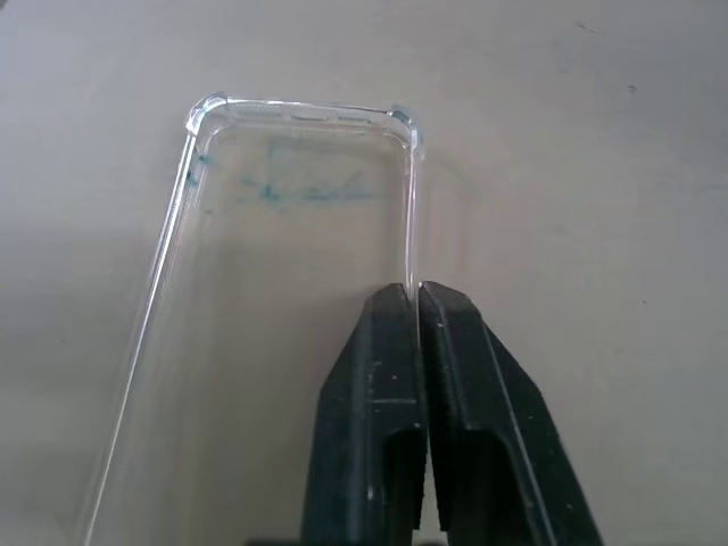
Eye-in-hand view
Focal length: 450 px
From where this photo was taken, how far away is pixel column 266, row 302? Roughly is fine. Approximately 104 mm.
From where this photo was taken, how far away is pixel column 555, row 259? Roughly is fine. Approximately 107 mm.
From where this photo was taken, how far away is pixel column 50, row 334? Roughly is fine. Approximately 99 mm.
From where this photo was taken, how far away is pixel column 124, row 432? Roughly is fine. Approximately 92 mm.
From where this photo was taken, how far away is pixel column 379, row 158? Roughly is fine. Approximately 116 mm.
From where this photo was taken, how far away is pixel column 273, row 241? Roughly is fine. Approximately 109 mm.
